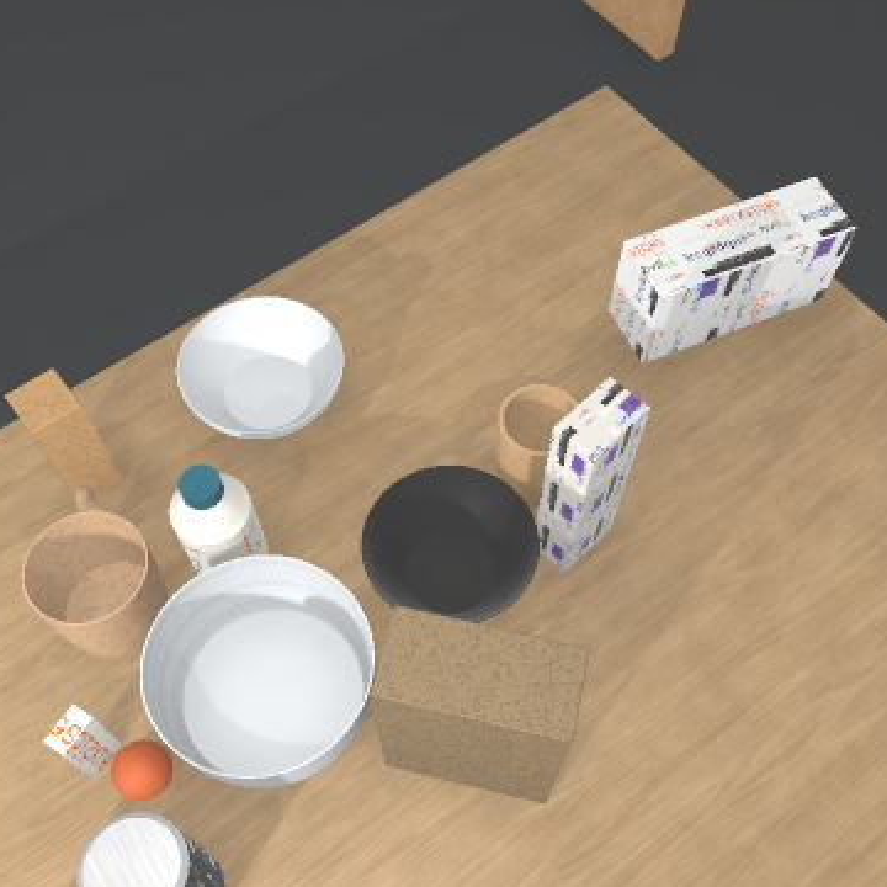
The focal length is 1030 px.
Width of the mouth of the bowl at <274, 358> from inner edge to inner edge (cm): 13.7 cm
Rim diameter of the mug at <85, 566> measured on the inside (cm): 8.6 cm
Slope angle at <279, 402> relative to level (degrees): 0 deg
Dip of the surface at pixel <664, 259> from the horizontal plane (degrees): 0 deg
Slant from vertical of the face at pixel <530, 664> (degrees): 90 deg
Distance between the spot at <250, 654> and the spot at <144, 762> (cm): 11.7 cm
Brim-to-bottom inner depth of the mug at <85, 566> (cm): 7.8 cm
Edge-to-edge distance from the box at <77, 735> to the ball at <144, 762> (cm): 1.2 cm
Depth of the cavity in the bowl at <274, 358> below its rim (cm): 4.3 cm
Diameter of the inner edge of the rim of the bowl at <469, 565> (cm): 13.3 cm
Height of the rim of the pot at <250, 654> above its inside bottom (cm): 7.5 cm
